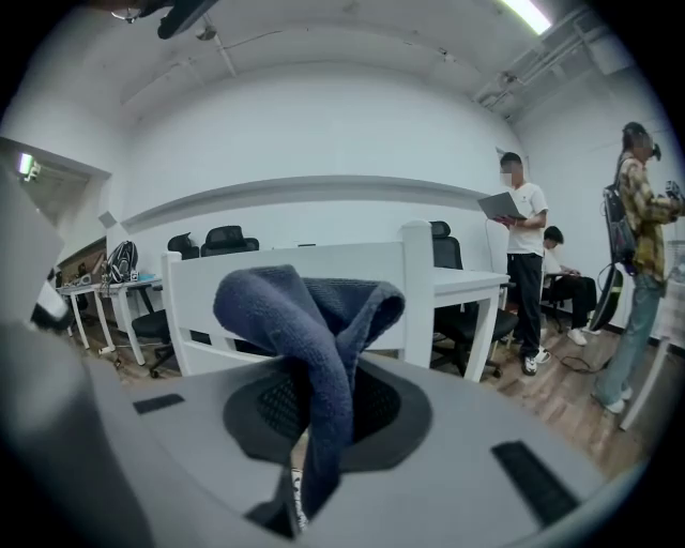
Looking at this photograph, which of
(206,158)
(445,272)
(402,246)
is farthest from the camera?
(206,158)

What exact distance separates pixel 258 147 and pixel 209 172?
48.7 cm

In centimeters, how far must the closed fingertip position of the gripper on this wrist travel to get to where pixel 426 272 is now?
10.2

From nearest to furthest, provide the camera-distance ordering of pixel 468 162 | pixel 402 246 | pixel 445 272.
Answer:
1. pixel 402 246
2. pixel 445 272
3. pixel 468 162

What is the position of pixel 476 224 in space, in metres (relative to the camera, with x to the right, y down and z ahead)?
(1.556, -0.555, 1.428)

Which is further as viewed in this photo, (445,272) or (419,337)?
(445,272)

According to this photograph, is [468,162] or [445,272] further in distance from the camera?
[468,162]

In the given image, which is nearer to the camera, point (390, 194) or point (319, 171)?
point (319, 171)

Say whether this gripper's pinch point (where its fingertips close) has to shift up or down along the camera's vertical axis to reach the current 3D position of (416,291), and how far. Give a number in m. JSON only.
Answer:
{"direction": "up", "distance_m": 0.038}

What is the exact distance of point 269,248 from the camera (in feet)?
4.297

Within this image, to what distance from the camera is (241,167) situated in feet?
3.543

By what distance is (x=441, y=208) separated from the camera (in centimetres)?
138.7

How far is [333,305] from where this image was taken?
0.099m

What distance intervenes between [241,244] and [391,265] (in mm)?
1326

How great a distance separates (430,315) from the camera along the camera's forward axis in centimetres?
13.0

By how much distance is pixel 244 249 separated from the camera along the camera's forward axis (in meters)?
1.181

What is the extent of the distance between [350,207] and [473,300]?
1.168m

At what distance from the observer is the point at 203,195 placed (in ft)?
3.676

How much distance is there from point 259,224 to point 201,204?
2.190 ft

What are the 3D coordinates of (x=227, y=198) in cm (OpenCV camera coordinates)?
(-98.4, -68.6, 123.0)

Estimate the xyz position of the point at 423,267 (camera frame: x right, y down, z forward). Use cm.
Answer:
(7.3, -0.6, 12.7)

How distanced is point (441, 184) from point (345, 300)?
1.705m

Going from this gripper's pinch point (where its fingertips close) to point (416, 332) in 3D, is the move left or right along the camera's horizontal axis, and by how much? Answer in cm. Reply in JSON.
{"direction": "right", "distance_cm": 7.8}

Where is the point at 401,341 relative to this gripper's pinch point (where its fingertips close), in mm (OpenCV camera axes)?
(65, 7, 26)

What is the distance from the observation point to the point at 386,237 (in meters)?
1.365

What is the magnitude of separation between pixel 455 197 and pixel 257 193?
1945 mm

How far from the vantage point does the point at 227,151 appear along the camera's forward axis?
41.21 inches
